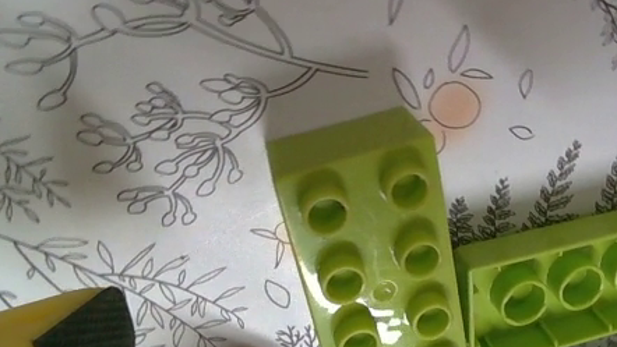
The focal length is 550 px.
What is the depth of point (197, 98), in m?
0.109
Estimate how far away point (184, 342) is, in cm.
12.7
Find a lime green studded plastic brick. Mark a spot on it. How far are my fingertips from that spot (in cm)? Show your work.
Where the fingertips would meet: at (383, 311), depth ≈ 9.4 cm
Lime green studded plastic brick: at (358, 181), depth ≈ 10.7 cm
Forward = object depth - fingertip depth = 10.7 - 9.4 = 1.3 cm
Right of the fingertips ≈ -0.5 cm
Down from the fingertips ≈ -2.1 cm
Straight-line distance = √(forward² + right² + down²) = √(1.3² + (-0.5)² + (-2.1)²) = 2.5 cm
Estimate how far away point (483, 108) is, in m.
0.127
